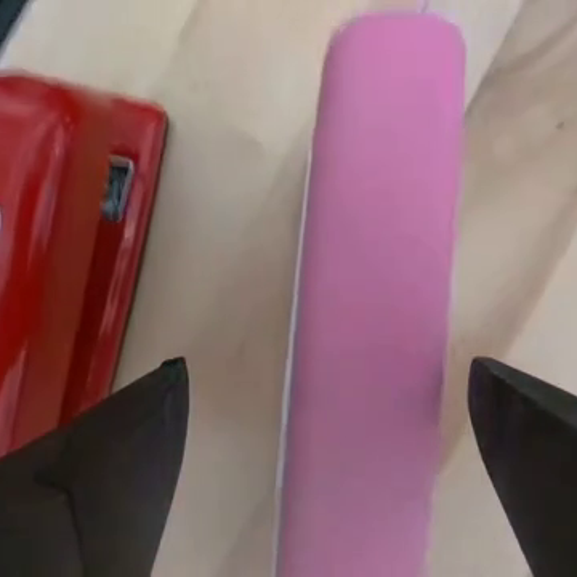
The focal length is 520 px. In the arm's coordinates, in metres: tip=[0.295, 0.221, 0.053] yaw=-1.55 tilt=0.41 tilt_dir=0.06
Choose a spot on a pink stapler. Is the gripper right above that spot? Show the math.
Pink stapler: at (377, 274)
Spot straight below the gripper: (335, 380)
Error right in the image ~ 0.006 m
Error up in the image ~ 0.021 m
Image right, in the arm's axes = (cos(yaw), sin(yaw)) = (cos(-1.55), sin(-1.55)) = (0.021, -1.000)
Image up, in the arm's axes = (-sin(yaw), cos(yaw)) = (1.000, 0.021)
Move = error right * image right + error up * image up = 0.006 * (0.021, -1.000) + 0.021 * (1.000, 0.021) = (0.021, -0.006) m
New position = tip + move = (0.295, 0.221) + (0.021, -0.006) = (0.316, 0.215) m
Distance to move = sqrt(0.021**2 + (-0.006)**2) = 0.022 m
Lined up (within 0.02 m)? 0.022 >= 0.02, so no
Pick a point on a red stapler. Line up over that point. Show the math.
Red stapler: at (16, 305)
Spot straight below the gripper: (335, 380)
Error right in the image ~ -0.071 m
Error up in the image ~ 0.015 m
Image right, in the arm's axes = (cos(yaw), sin(yaw)) = (cos(-1.55), sin(-1.55)) = (0.021, -1.000)
Image up, in the arm's axes = (-sin(yaw), cos(yaw)) = (1.000, 0.021)
Move = error right * image right + error up * image up = -0.071 * (0.021, -1.000) + 0.015 * (1.000, 0.021) = (0.014, 0.071) m
New position = tip + move = (0.295, 0.221) + (0.014, 0.071) = (0.309, 0.292) m
Distance to move = sqrt(0.014**2 + 0.071**2) = 0.072 m
Already lined up (within 0.02 m)? 0.072 >= 0.02, so no
